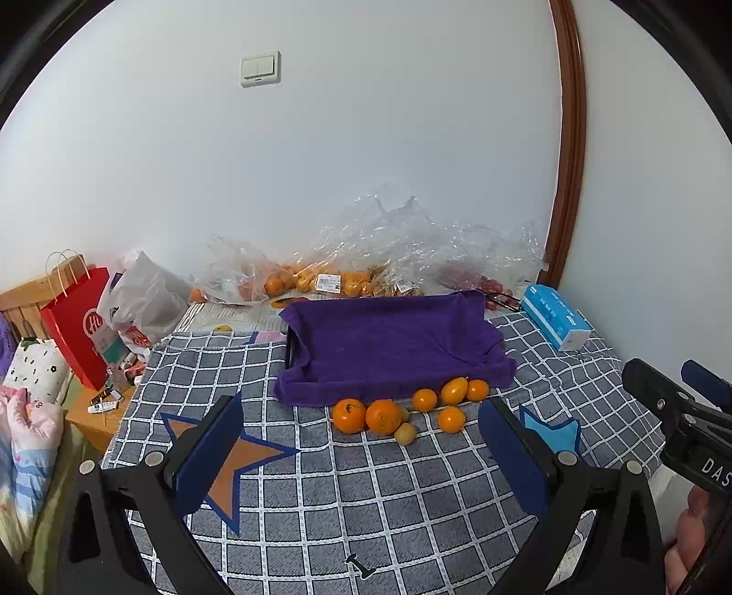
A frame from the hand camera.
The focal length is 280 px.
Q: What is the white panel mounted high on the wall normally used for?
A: Switching lights on and off
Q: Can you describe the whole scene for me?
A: A table or bed-like surface covered with a dark grey checked cloth with star shapes stands against a pale wall, with a purple cloth and a row of round orange and yellow fruits on it. Clear plastic bags, some holding fruit, are piled along the back, and a red paper bag and a white plastic bag sit to the left. Black gripper parts reach in from the lower edges, and part of a person's hand shows at the right.
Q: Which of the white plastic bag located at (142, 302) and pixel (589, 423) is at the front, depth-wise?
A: Pixel (589, 423) sits closer.
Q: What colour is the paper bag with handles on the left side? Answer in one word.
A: Red
